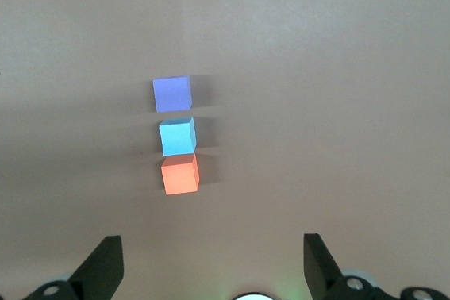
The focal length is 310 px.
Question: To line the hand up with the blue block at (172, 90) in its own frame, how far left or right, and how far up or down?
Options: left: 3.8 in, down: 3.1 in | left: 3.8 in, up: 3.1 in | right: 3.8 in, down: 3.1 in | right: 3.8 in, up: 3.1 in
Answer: left: 3.8 in, up: 3.1 in

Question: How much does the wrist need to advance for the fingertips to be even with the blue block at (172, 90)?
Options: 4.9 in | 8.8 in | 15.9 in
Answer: 15.9 in

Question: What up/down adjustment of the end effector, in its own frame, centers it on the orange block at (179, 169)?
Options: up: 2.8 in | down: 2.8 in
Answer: down: 2.8 in

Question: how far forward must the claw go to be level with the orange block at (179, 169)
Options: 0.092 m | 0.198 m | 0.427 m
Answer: 0.427 m

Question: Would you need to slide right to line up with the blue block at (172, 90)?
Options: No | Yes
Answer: No

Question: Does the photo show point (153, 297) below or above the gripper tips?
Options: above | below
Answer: below

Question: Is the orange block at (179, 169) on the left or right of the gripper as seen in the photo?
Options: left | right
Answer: left

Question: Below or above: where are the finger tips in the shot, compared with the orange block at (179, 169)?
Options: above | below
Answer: below

